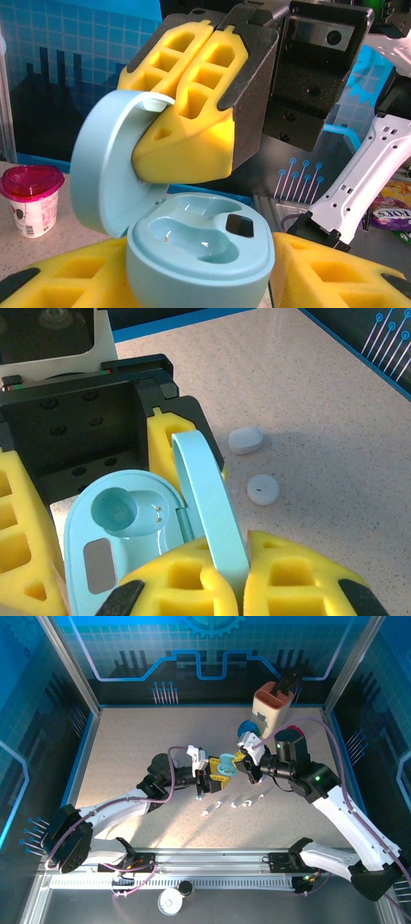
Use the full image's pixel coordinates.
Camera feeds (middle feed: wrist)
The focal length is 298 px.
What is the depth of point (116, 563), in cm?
9.5
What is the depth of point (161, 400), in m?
0.14
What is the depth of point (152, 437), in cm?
12.6
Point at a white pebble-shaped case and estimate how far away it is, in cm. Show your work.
Location: (245, 439)
Opposite edges: (227, 443), (263, 437)
Apparent size = sqrt((263 - 227)**2 + (443 - 437)**2) = 36 px
Physical size ~ 6.1 cm
Depth = focal length * physical size / apparent size = 298 * 6.1 / 36 = 50.5 cm
